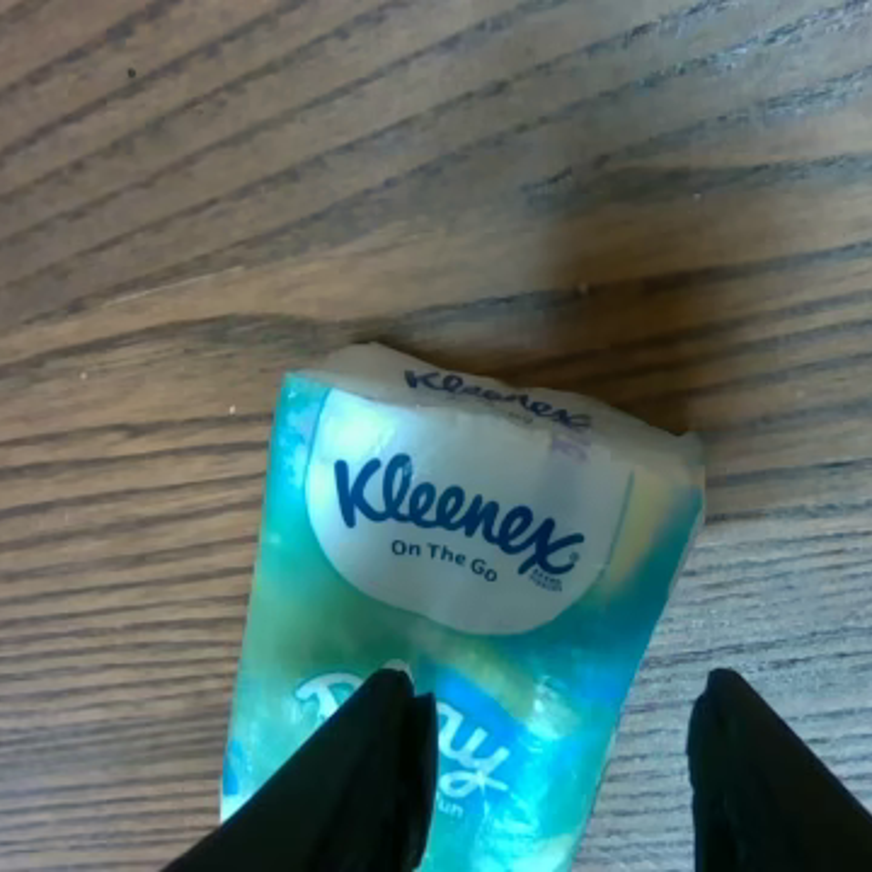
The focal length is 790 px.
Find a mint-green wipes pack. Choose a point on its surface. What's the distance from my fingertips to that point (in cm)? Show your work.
Where the fingertips would meet: pixel (527, 716), depth ≈ 9.5 cm
Mint-green wipes pack: pixel (488, 507), depth ≈ 9.3 cm
Forward = object depth - fingertip depth = 9.3 - 9.5 = -0.2 cm
Right of the fingertips ≈ -0.5 cm
Down from the fingertips ≈ -2.5 cm
Total distance = √(forward² + right² + down²) = √((-0.2)² + (-0.5)² + (-2.5)²) = 2.6 cm
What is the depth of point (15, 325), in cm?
12.5
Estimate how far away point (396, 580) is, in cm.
9.6
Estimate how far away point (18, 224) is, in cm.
12.0
